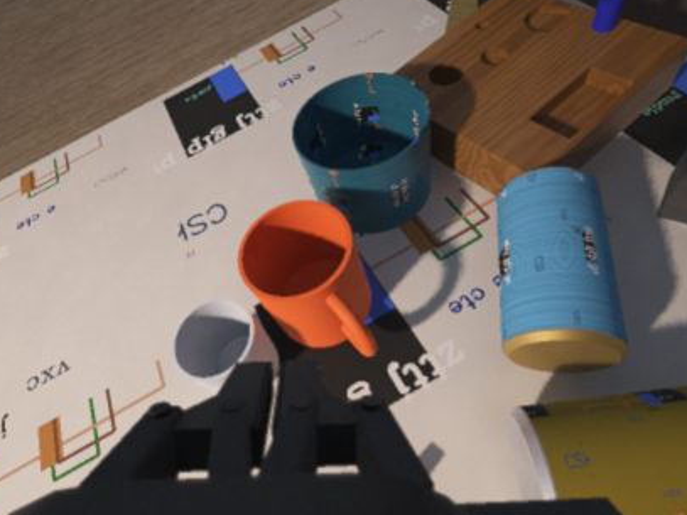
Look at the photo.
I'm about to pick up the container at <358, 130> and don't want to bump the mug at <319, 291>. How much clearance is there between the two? 2.8 cm
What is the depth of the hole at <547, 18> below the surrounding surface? 0.6 cm
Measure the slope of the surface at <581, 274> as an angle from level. 12 degrees
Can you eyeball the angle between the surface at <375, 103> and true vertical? 1 degree
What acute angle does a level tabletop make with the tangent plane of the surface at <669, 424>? 25 degrees
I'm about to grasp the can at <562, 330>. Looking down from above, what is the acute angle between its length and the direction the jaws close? 78 degrees
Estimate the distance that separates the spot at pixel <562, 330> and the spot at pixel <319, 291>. 13.5 cm
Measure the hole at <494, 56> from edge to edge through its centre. 2.4 cm
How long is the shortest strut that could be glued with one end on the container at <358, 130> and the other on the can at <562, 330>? 5.8 cm
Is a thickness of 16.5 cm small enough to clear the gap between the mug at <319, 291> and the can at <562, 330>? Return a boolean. false
